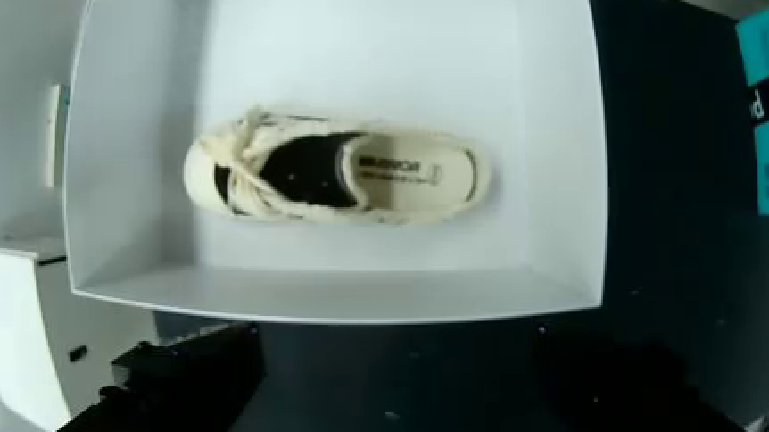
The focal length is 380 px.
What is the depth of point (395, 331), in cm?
34.5
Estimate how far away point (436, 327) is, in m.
0.345
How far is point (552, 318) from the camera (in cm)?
34.8
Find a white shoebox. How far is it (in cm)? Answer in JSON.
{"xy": [427, 8], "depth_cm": 34.3}
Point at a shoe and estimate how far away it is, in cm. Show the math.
Pixel: (268, 165)
Edges: (331, 221), (342, 122)
Span in pixels = √((342 - 331)² + (221 - 122)²) = 100 px
Actual span ≈ 7.3 cm
Distance from the camera = focal length × actual span / span in pixels = 380 × 7.3 / 100 = 27.7 cm
